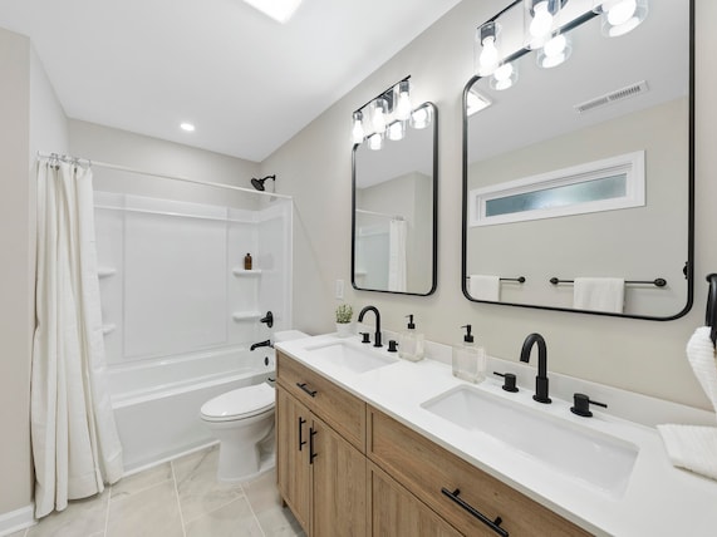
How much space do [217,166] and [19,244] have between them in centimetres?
184

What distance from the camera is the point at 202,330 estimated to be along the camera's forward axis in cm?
283

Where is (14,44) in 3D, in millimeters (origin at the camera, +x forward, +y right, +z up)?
(1407, -1746, 1137)

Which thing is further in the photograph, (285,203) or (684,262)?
(285,203)

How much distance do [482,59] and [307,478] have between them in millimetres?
1917

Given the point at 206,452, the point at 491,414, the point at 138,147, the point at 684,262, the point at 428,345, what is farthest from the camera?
the point at 138,147

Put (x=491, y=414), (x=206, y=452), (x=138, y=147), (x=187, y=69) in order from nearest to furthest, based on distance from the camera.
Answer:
(x=491, y=414) → (x=187, y=69) → (x=206, y=452) → (x=138, y=147)

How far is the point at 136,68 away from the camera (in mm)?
1698

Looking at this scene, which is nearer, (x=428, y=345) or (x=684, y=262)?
(x=684, y=262)

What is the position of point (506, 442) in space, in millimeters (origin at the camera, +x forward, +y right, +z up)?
(943, 479, -564)

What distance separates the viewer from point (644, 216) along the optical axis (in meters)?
0.84

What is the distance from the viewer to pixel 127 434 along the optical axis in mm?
1863

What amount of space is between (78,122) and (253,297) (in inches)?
82.0

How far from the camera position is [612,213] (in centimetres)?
89

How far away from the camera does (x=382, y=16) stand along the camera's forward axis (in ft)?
4.53

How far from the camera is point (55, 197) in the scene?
1588 millimetres

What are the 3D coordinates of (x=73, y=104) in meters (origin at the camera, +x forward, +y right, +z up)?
(2.07, -2.11, 1.21)

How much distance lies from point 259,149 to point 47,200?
1.72 m

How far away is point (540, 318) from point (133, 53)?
2424 mm

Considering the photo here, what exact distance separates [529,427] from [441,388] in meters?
0.27

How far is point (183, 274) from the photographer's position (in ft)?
9.04

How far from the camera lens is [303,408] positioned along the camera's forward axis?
132 cm
